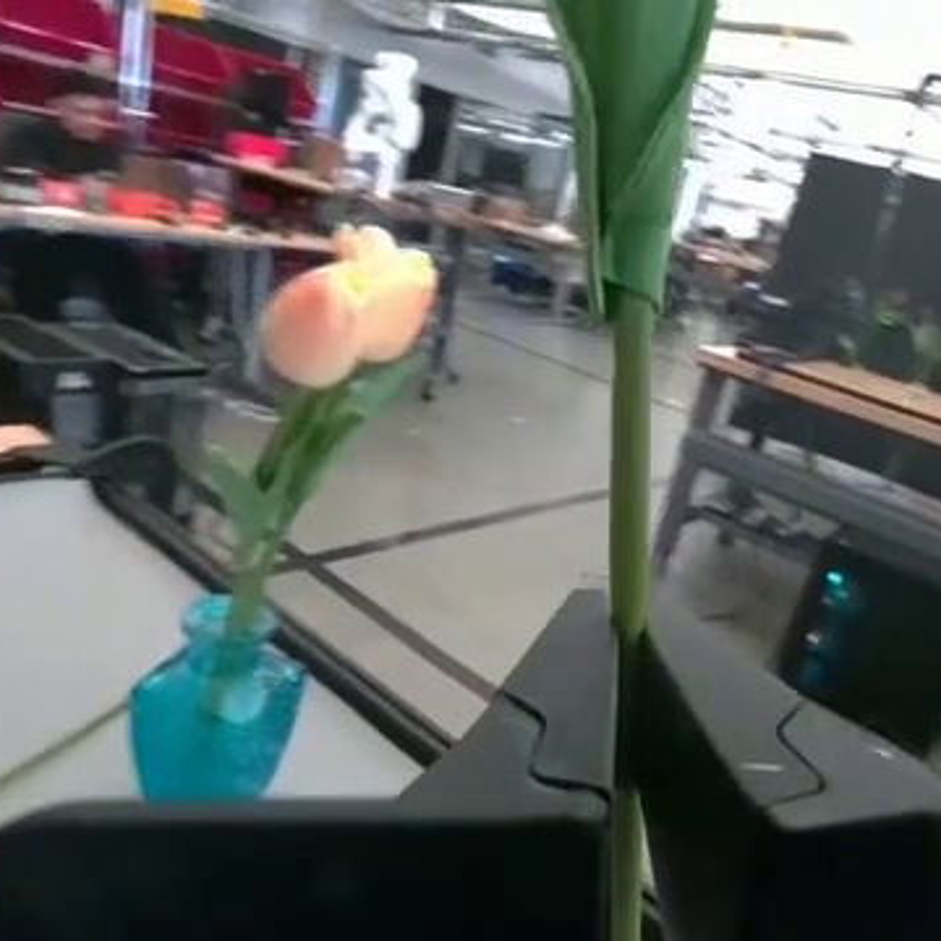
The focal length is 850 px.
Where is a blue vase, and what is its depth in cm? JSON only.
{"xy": [218, 701], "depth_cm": 41.0}
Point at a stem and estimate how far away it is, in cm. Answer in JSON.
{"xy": [631, 390], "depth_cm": 9.6}
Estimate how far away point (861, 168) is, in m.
3.71
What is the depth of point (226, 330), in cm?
394.0
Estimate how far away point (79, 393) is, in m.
2.14
